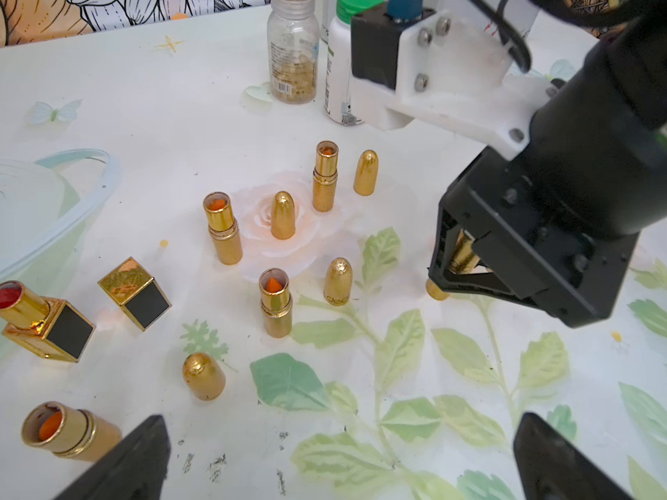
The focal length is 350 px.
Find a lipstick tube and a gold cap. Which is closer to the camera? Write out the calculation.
Lipstick tube: at (68, 431), depth ≈ 15.6 cm
Gold cap: at (365, 177), depth ≈ 30.7 cm
Depths: 15.6 < 30.7
Closer: lipstick tube
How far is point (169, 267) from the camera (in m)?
0.263
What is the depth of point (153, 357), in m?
0.227
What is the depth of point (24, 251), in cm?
25.8
